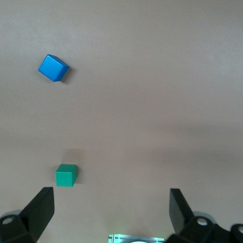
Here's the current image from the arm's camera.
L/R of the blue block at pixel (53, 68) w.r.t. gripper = Left
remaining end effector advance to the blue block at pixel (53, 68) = 34.8 centimeters
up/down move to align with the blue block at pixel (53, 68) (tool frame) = Up 15.4 centimeters
